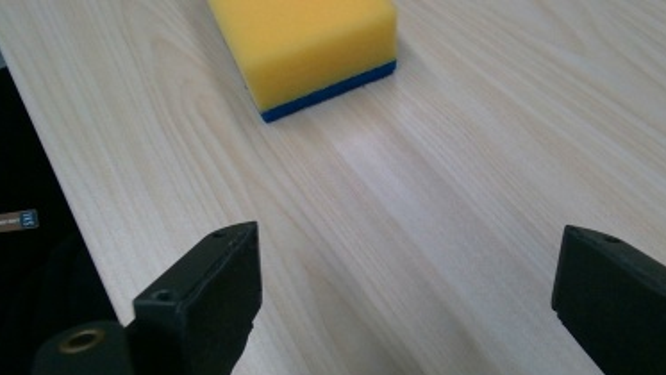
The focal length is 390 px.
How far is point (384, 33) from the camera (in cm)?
16.6
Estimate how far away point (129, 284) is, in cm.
14.9
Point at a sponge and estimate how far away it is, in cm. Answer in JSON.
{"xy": [304, 49], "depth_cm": 15.6}
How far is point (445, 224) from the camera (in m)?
0.156
